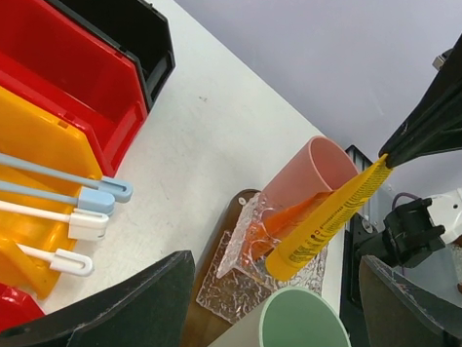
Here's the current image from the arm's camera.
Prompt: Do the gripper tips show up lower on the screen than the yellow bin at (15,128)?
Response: yes

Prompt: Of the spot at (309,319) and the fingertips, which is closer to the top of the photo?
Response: the fingertips

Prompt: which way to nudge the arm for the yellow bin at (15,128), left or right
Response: left

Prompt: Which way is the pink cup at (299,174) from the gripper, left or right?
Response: right

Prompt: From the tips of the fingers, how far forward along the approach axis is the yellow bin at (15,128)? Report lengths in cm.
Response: 16.1

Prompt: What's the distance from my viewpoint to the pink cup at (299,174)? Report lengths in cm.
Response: 40.4

